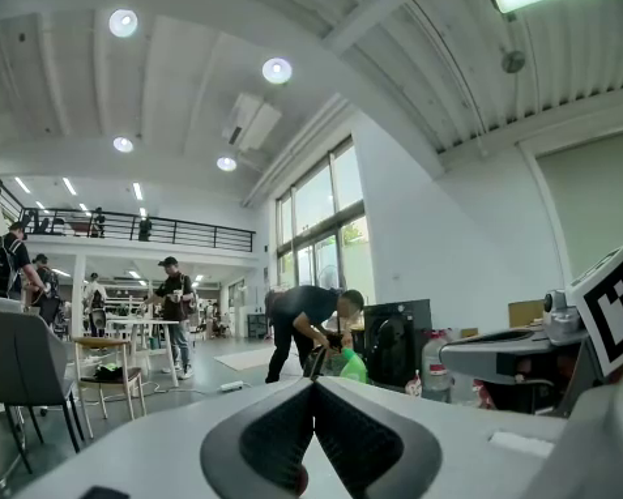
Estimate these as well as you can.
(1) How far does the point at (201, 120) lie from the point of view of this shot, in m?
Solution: 4.25
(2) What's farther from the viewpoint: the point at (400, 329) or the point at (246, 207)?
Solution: point at (246, 207)
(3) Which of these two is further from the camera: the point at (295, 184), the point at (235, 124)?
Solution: point at (295, 184)
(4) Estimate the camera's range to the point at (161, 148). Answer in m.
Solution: 4.64
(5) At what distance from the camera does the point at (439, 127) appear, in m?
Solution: 1.79
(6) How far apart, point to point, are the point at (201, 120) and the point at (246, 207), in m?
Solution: 3.03
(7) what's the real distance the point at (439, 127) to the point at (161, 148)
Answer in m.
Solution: 6.46
